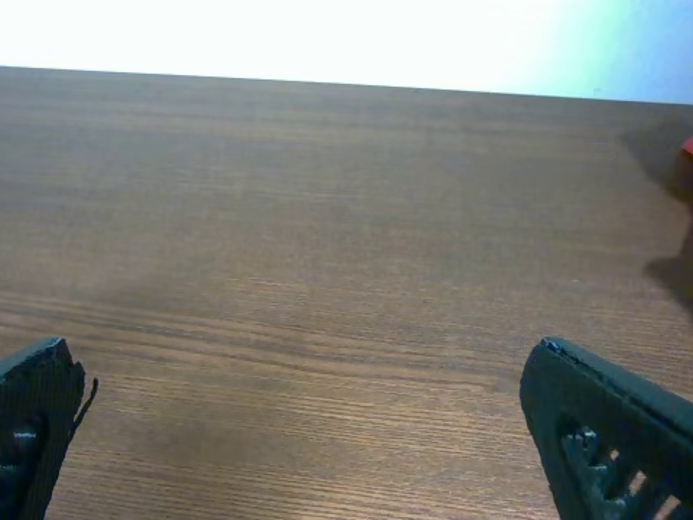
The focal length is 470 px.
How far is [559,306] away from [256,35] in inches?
17.82

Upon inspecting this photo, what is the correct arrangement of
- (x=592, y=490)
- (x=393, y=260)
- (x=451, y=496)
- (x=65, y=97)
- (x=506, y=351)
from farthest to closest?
(x=65, y=97) > (x=393, y=260) > (x=506, y=351) > (x=451, y=496) > (x=592, y=490)

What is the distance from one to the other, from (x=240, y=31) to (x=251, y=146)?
18.7cm

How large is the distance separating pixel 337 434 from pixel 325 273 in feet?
0.402

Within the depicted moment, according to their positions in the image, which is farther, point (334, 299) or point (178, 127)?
point (178, 127)

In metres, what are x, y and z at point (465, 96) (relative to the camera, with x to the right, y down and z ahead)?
(0.143, -0.199, 0.584)

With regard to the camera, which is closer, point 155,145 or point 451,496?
point 451,496

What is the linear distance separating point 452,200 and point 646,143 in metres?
0.256

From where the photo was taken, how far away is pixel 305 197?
1.344ft

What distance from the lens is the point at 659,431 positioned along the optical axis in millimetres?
69

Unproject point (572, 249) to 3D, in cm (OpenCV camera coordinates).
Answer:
(17.6, -0.9, 38.6)

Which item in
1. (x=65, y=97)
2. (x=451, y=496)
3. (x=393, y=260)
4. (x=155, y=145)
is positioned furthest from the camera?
(x=65, y=97)

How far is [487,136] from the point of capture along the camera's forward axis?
0.513 meters

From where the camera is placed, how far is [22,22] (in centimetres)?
54.0

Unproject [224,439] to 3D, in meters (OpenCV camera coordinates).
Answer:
(-0.065, 0.095, 0.243)

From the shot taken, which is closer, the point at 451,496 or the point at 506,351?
the point at 451,496

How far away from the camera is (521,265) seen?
36.7 centimetres

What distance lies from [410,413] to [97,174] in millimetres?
346

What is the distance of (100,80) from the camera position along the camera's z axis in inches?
21.95

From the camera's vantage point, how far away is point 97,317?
0.293 m

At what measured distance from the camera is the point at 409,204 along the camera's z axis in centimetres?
41.2

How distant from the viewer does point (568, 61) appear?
1.905 ft

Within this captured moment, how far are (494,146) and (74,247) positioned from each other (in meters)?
0.407
